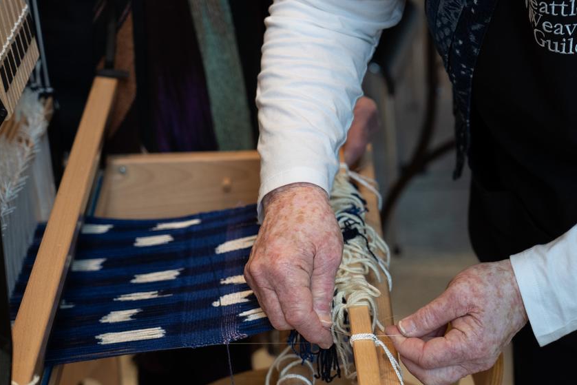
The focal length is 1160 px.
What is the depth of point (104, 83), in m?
1.55
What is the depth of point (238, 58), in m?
1.67
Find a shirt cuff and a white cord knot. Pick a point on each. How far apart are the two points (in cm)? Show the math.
Shirt cuff: pixel (536, 296), depth ~ 115.4 cm
White cord knot: pixel (387, 354), depth ~ 114.3 cm
Gap across the image ~ 16.0 cm
Depth gap = 115.4 - 114.3 = 1.1 cm
Distance = sqrt(gap across the image**2 + depth gap**2) = sqrt(16.0**2 + 1.1**2) = 16.0 cm
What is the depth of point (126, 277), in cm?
131.3
